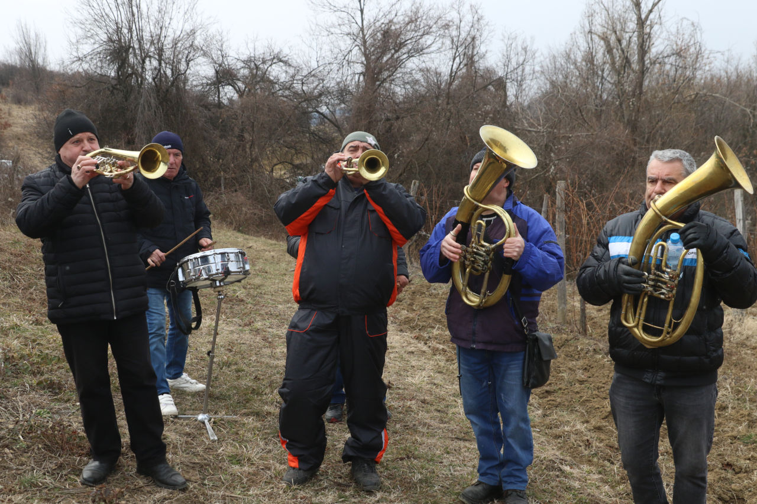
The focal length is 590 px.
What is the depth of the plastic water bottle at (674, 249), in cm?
273.2
